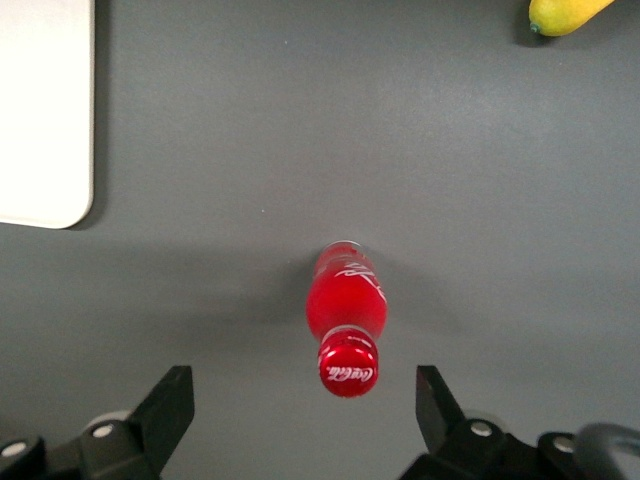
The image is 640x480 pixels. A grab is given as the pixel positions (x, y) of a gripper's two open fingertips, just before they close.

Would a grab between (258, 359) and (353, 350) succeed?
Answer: No

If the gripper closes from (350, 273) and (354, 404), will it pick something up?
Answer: Yes

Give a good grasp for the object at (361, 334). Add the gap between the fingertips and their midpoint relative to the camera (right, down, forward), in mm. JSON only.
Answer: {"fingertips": [[298, 344], [394, 338]], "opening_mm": 49, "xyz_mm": [11, 52, 199]}

